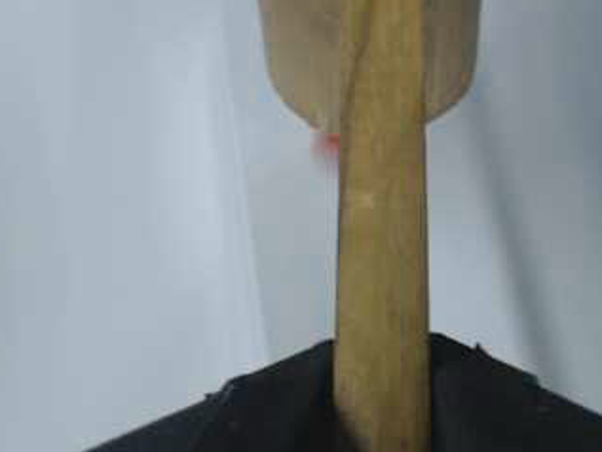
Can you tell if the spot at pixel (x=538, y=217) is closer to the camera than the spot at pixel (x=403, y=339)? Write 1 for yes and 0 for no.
0
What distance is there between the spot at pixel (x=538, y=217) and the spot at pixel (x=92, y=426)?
12.3 centimetres.
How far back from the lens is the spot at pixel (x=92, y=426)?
28.5 centimetres.
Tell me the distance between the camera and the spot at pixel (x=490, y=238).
31.1 centimetres.
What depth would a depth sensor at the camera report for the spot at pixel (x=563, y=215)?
31.5 centimetres.
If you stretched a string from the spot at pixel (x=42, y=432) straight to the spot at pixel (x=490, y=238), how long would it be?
11.9 centimetres.
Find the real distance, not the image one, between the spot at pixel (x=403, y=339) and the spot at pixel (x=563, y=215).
19.8 centimetres.
